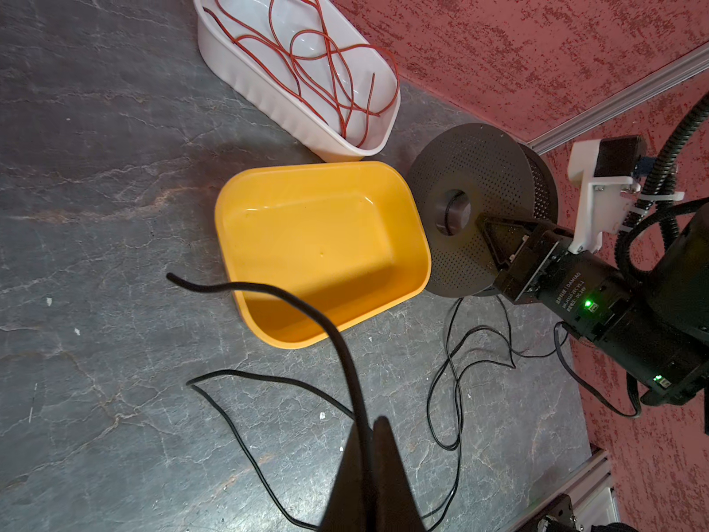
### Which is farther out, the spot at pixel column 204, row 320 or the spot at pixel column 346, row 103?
the spot at pixel column 346, row 103

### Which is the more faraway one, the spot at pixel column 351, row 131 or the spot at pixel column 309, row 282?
the spot at pixel column 351, row 131

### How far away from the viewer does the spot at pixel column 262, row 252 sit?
33.8 cm

